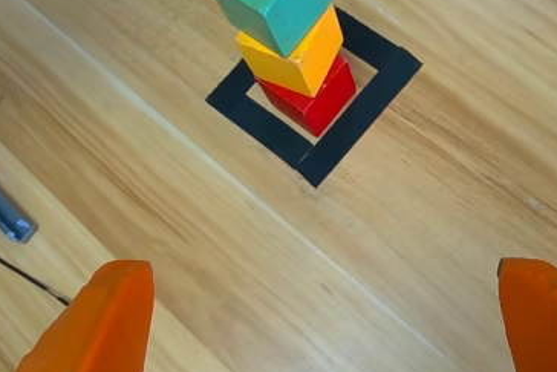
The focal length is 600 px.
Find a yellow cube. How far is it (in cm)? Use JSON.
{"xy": [300, 72], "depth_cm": 31.5}
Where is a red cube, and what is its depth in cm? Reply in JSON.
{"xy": [311, 112], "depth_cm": 35.6}
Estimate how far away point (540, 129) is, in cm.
34.9
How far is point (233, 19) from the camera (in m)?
0.30
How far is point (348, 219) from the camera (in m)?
0.37
